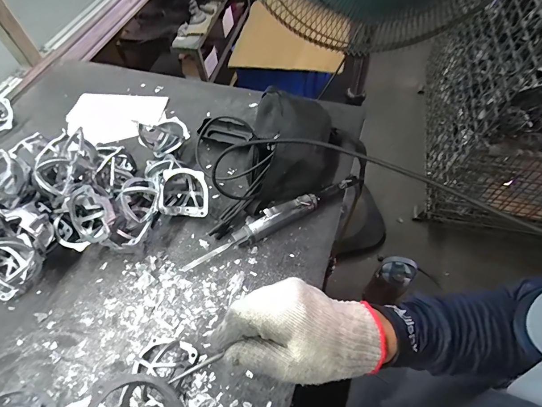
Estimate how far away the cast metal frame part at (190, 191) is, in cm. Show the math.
Opposite edges: (159, 192), (208, 192)
Real size across the line of sight: about 8.6 cm
Apparent size = 208 - 159 = 49 px
Focal length: about 320 px
Depth = focal length * real size / apparent size = 320 * 8.6 / 49 = 56.2 cm
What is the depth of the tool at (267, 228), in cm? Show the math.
Opposite edges: (180, 270), (350, 176)
Real size across the line of sight: about 32.4 cm
Apparent size = sqrt((350 - 180)^2 + (270 - 176)^2) = 194 px
Depth = focal length * real size / apparent size = 320 * 32.4 / 194 = 53.4 cm
